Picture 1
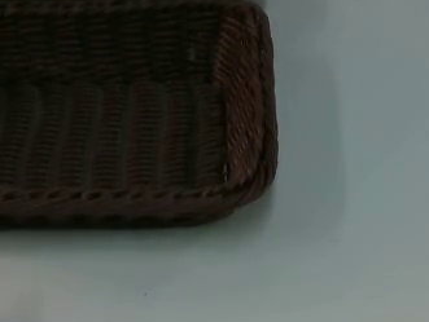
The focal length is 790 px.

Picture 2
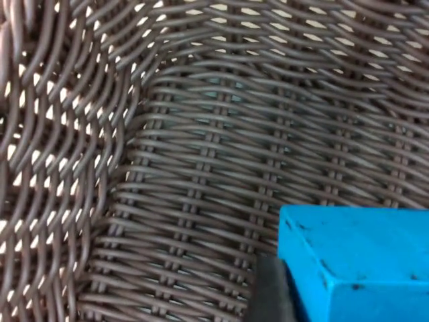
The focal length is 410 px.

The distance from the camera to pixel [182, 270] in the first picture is 48.5 cm.
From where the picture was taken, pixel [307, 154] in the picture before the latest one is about 55.2 cm away.
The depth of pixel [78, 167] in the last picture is 14.6 cm.
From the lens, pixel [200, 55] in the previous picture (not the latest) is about 59.1 cm away.
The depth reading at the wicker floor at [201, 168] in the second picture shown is 16.2 cm.
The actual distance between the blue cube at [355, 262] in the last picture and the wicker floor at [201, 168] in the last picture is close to 8.6 cm.
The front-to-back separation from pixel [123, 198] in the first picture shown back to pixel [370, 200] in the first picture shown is 7.2 cm.
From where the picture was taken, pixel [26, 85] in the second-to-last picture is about 59.7 cm away.
